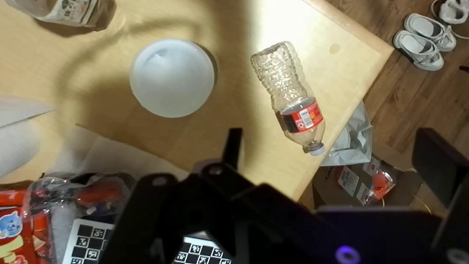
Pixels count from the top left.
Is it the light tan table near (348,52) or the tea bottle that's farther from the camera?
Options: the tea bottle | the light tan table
the light tan table
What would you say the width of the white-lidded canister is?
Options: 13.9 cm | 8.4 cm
8.4 cm
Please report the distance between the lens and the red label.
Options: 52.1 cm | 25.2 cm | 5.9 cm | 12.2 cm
52.1 cm
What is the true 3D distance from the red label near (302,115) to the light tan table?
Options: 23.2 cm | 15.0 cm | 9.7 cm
15.0 cm
